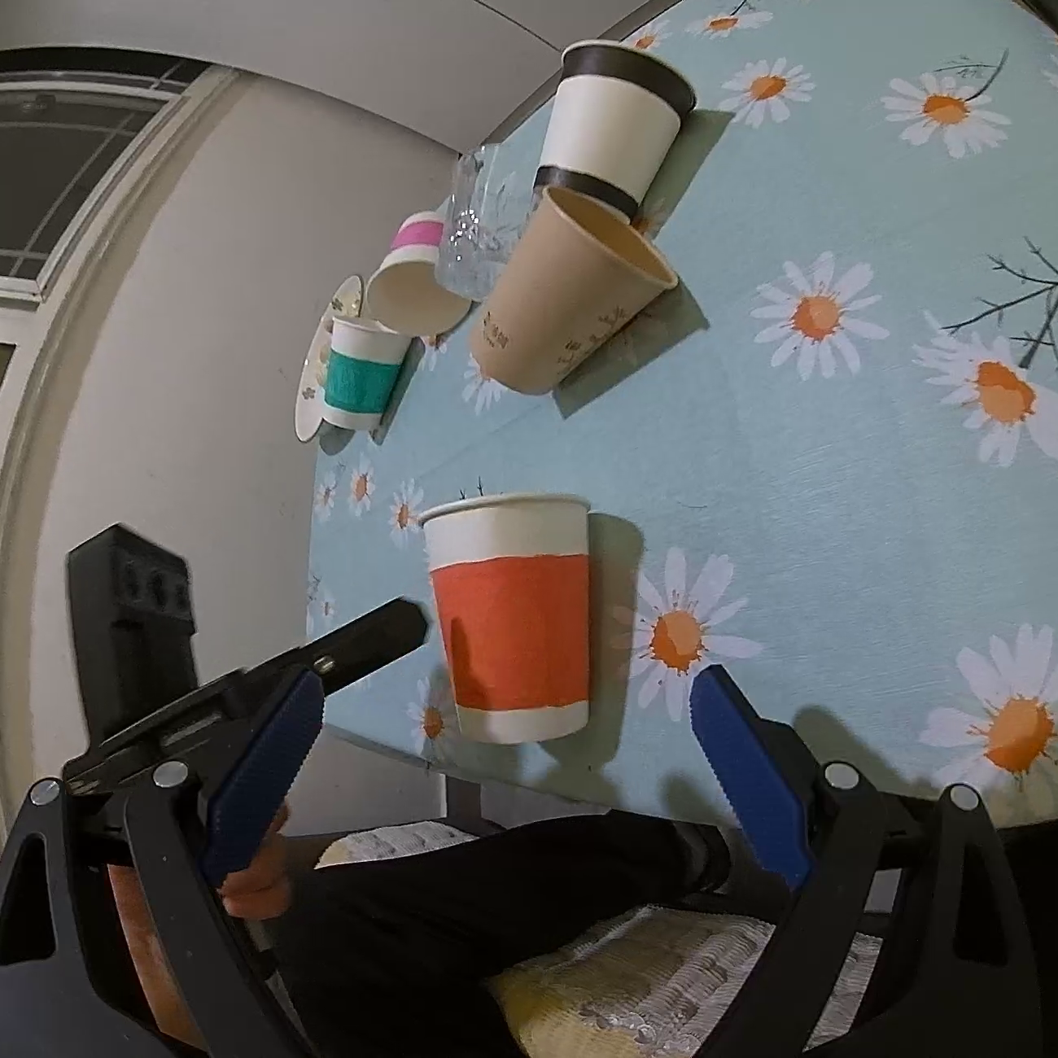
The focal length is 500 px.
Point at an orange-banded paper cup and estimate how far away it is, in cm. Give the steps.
Position in the image: (509, 560)
Opposite edges: (501, 494), (527, 741)
Size in the image = sqrt((527 - 501)^2 + (741 - 494)^2) = 248 px
Real size: about 9.4 cm
Depth = focal length * real size / size in the image = 500 * 9.4 / 248 = 19.0 cm
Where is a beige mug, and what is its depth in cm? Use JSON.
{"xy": [582, 273], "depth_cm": 17.3}
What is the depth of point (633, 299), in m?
0.181
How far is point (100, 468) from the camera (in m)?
0.611
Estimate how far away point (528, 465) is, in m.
0.265
